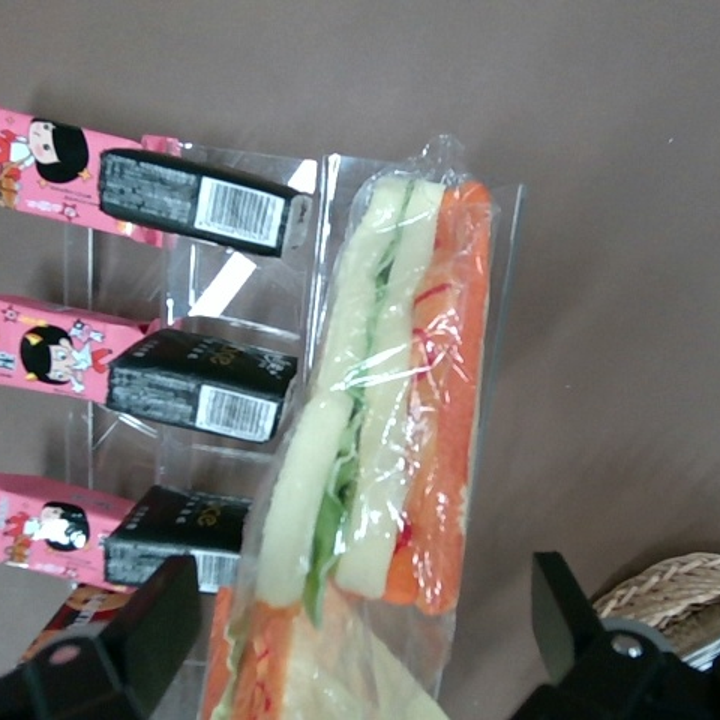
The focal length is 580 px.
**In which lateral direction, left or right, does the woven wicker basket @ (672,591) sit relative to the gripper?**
right

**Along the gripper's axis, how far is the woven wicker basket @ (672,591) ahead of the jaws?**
Around 20.8cm to go.

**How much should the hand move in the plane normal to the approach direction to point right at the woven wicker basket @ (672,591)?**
Move the gripper 18.3cm to the right and 12.6cm down.

